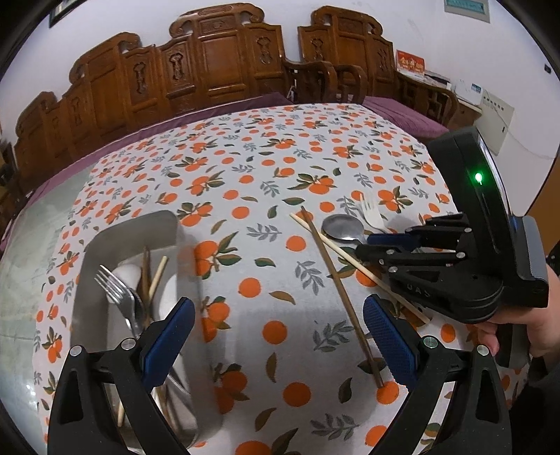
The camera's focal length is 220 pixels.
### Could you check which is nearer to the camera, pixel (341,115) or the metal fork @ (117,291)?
The metal fork @ (117,291)

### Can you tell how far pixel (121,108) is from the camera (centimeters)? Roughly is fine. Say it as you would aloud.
Eighty centimetres

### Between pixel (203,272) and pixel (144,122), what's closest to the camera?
Pixel (203,272)

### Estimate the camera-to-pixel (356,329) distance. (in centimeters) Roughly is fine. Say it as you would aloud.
Seventeen centimetres

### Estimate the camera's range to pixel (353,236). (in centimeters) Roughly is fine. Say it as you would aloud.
Twenty-three centimetres

